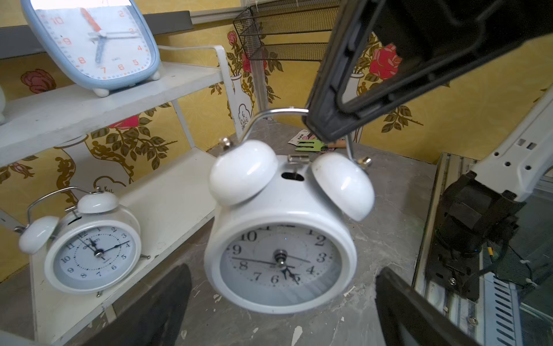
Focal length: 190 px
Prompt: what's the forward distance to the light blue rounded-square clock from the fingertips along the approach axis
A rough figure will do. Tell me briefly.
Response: Looks like 17 cm.

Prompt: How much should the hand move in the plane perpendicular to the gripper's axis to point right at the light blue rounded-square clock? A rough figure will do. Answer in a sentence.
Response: Shift 18 cm to the left and 11 cm up.

